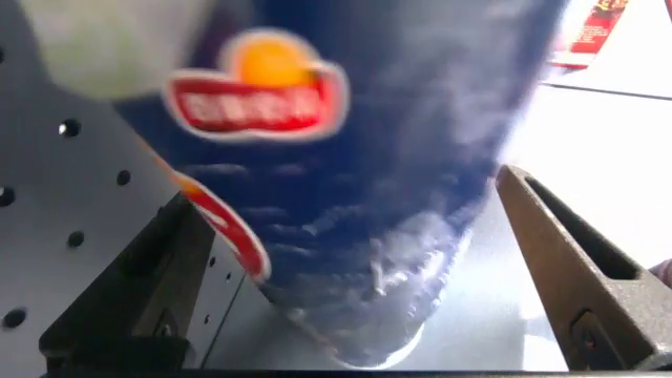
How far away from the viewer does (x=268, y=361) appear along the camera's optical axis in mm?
175

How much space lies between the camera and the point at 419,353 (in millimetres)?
173

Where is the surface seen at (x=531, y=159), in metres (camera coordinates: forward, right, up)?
(0.244, 0.140, 0.025)

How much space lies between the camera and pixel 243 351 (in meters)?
0.178

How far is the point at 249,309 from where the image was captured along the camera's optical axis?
0.618 feet

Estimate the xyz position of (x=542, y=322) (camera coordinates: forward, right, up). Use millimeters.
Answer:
(178, 108, -68)

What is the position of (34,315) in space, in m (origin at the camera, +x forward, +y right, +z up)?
(0.099, -0.089, -0.036)

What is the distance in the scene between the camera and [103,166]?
0.357 feet

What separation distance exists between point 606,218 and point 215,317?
240mm

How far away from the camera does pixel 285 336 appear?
0.181 meters

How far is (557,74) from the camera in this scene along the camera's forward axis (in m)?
0.299

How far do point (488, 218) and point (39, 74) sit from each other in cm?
22.1

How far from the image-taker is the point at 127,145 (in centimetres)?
11.6

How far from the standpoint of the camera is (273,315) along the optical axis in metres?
0.187
